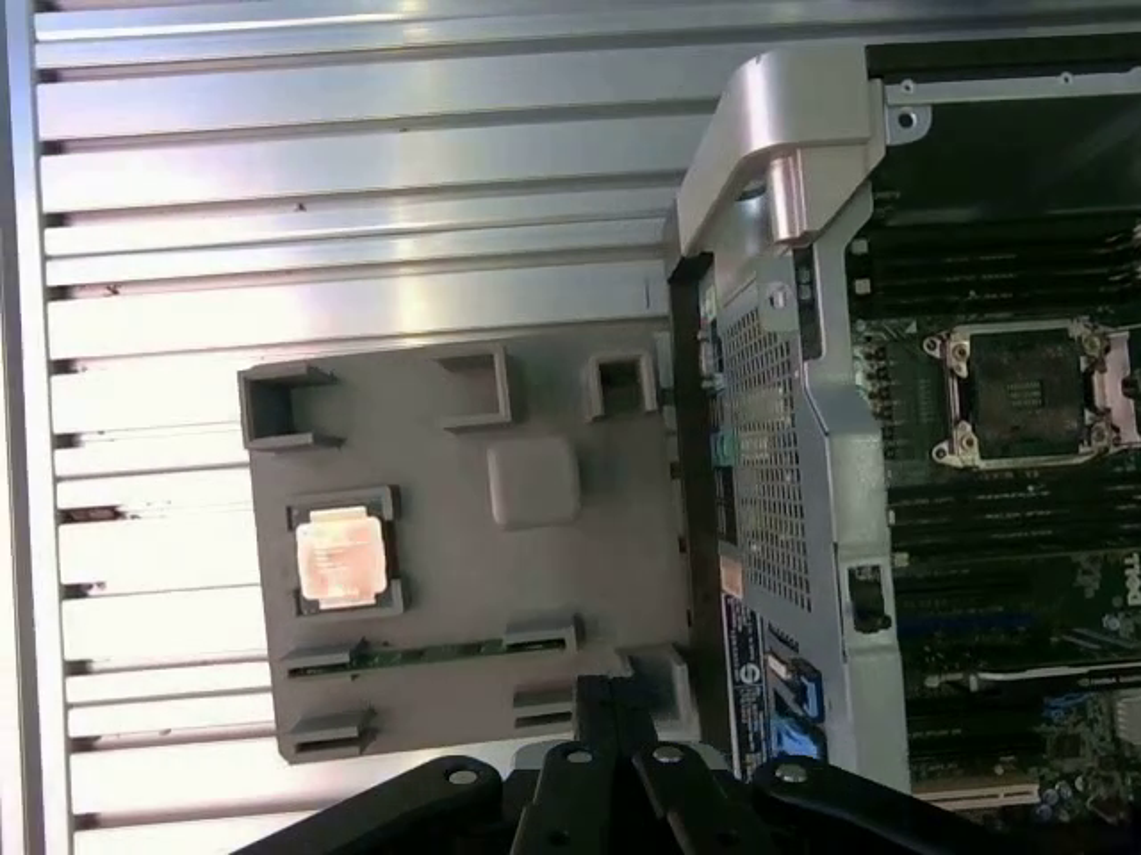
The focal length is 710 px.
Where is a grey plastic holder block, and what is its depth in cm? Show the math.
Pixel: (528, 586)
Opposite edges: (260, 565), (677, 519)
Apparent size = sqrt((677 - 260)**2 + (565 - 519)**2) = 420 px
Real size ~ 21.7 cm
Depth = focal length * real size / apparent size = 710 * 21.7 / 420 = 36.7 cm
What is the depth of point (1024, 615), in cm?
35.7
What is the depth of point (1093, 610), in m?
0.361
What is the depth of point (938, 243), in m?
0.365
